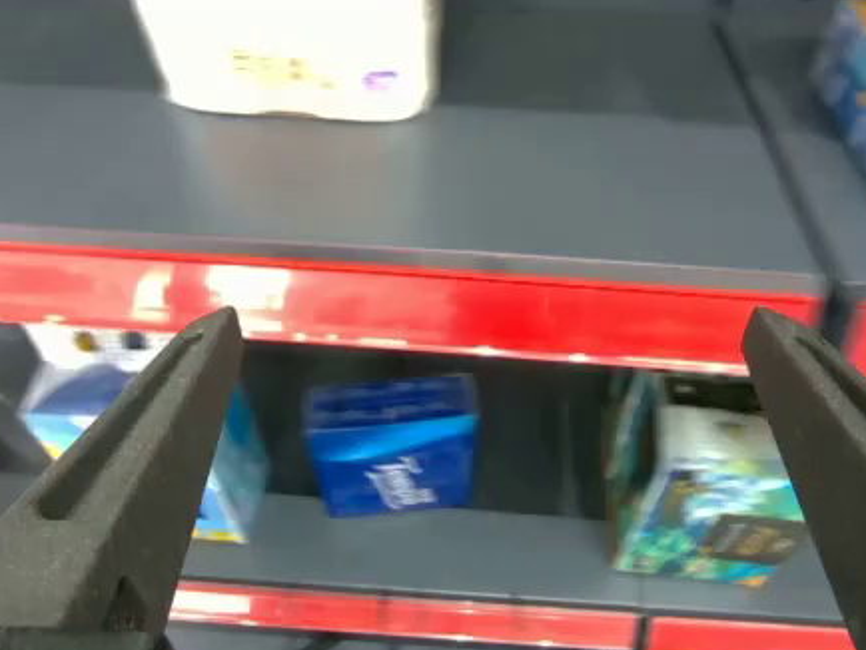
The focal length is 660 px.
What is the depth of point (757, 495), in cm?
49.9
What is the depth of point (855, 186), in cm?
34.6
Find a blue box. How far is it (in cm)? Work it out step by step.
Location: (390, 431)
Edges: (309, 453), (474, 438)
Size in the image = √((474 − 309)² + (453 − 438)²) = 166 px
Real size ≈ 15.0 cm
Depth = focal length × real size / size in the image = 660 × 15.0 / 166 = 59.6 cm
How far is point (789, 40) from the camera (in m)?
0.464
